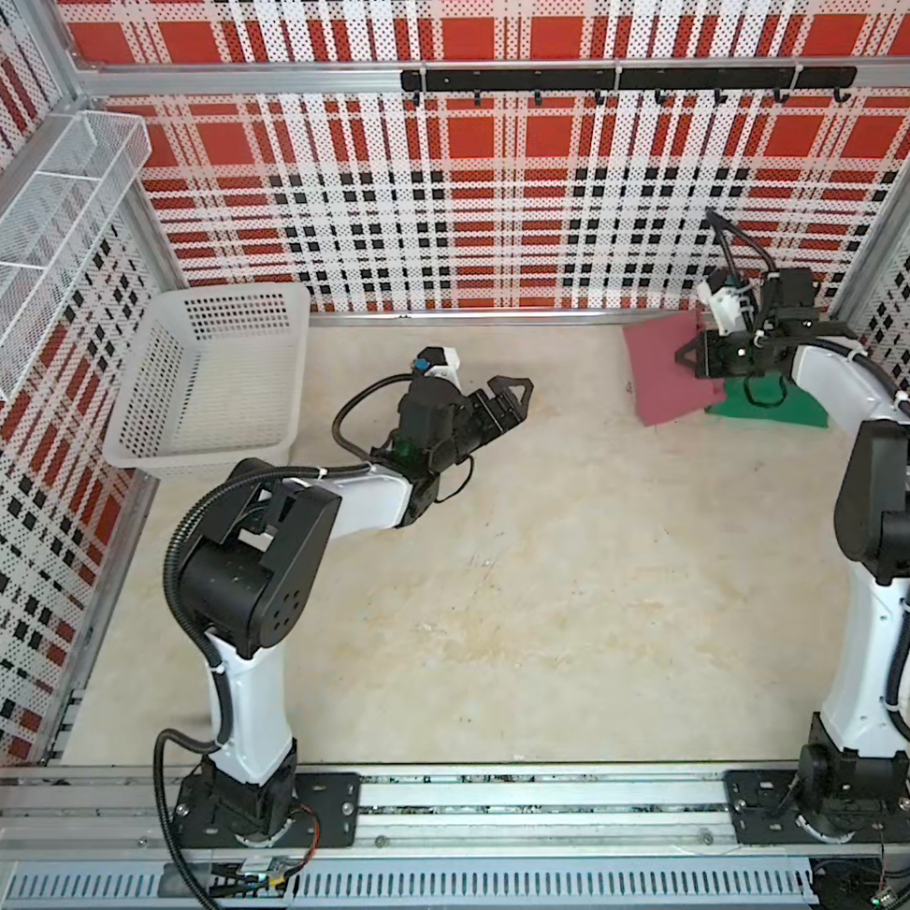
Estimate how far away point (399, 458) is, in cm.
79.2
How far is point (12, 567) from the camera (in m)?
0.810
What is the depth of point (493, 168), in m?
1.051
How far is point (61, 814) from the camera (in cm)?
75.9
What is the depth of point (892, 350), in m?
1.137
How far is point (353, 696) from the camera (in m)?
0.838
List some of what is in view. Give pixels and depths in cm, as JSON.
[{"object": "aluminium base rail", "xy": [130, 809], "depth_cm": 76.4}, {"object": "white plastic laundry basket", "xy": [214, 374], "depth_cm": 115.9}]
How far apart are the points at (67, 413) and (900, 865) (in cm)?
112.4
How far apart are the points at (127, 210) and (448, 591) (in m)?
0.748
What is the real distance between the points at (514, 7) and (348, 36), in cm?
21.8
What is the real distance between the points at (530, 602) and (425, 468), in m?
0.262
